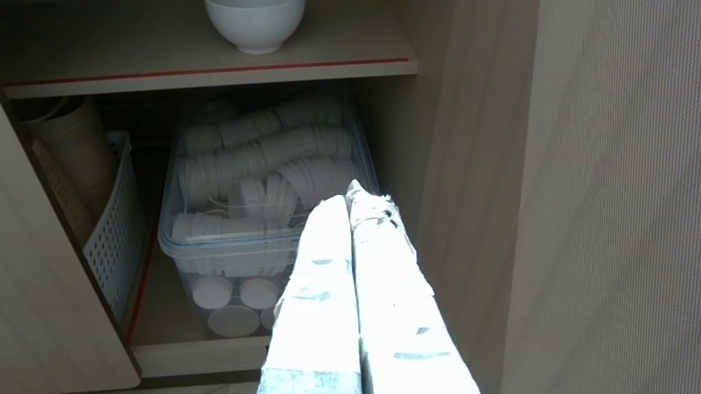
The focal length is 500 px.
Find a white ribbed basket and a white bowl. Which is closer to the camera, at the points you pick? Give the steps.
White ribbed basket: at (114, 245), depth ~ 75.8 cm
White bowl: at (236, 14), depth ~ 51.2 cm
Depths: 51.2 < 75.8
Closer to the camera: white bowl
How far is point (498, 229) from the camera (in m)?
0.389
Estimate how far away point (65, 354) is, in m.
0.682
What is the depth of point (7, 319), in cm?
61.6
